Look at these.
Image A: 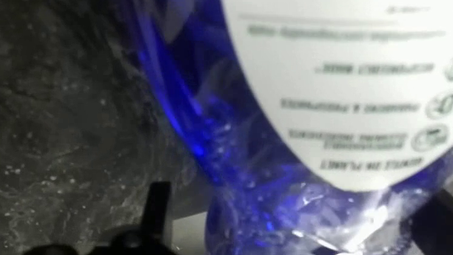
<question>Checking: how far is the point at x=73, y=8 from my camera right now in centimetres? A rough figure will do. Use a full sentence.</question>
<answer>The point at x=73, y=8 lies at roughly 13 cm from the camera.</answer>
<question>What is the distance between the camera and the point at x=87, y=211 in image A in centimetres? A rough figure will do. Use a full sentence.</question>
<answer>Relative to the camera, the point at x=87, y=211 in image A sits at a depth of 19 cm.</answer>
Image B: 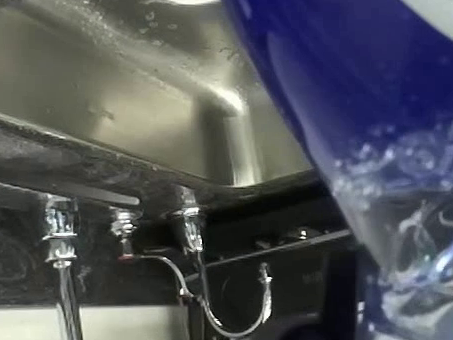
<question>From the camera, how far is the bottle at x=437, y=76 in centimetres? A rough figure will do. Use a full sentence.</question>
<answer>Seen from the camera, the bottle at x=437, y=76 lies at a depth of 14 cm.</answer>
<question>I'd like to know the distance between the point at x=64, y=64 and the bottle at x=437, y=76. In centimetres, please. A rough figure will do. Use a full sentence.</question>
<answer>distance from the point at x=64, y=64 to the bottle at x=437, y=76 is roughly 56 cm</answer>
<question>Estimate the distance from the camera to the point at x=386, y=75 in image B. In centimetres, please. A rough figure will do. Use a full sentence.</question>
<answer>The point at x=386, y=75 in image B lies at roughly 15 cm from the camera.</answer>
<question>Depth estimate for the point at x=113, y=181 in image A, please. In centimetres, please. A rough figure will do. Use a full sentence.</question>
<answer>The point at x=113, y=181 in image A sits 18 cm from the camera.</answer>
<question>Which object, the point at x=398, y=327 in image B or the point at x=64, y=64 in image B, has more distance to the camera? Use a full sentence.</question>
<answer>Between the point at x=398, y=327 in image B and the point at x=64, y=64 in image B, the greater distance from the camera belongs to the point at x=64, y=64 in image B.</answer>
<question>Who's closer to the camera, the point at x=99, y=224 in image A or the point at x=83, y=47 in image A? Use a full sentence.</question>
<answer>Checking the point at x=99, y=224 in image A against the point at x=83, y=47 in image A, the one with less depth is the point at x=83, y=47 in image A.</answer>
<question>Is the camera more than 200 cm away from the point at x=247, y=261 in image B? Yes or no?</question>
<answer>No.</answer>
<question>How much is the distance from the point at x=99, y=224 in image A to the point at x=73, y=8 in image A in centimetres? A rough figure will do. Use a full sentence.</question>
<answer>In the real scene, the point at x=99, y=224 in image A and the point at x=73, y=8 in image A are separated by 10 cm, point to point.</answer>
